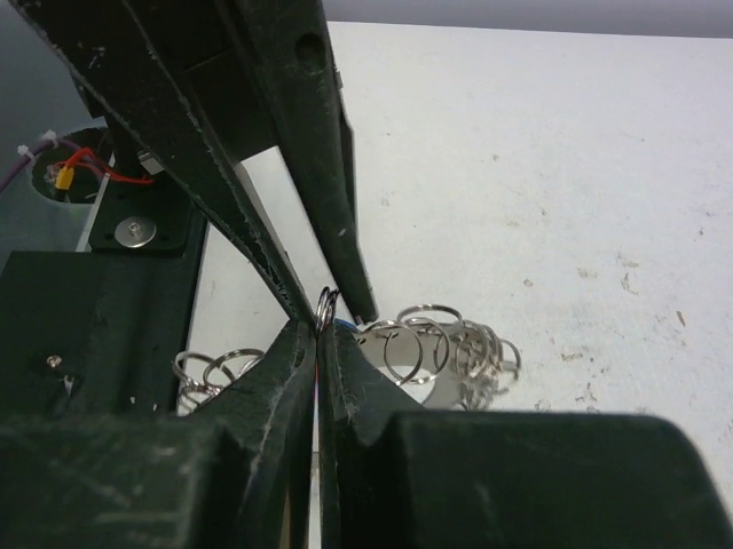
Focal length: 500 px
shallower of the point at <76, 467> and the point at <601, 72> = The point at <76, 467>.
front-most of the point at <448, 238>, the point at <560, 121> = The point at <448, 238>.
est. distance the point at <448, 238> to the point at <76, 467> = 38 cm.
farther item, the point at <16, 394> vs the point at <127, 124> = The point at <16, 394>.
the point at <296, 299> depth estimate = 14 cm.
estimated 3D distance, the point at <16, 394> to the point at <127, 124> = 25 cm.
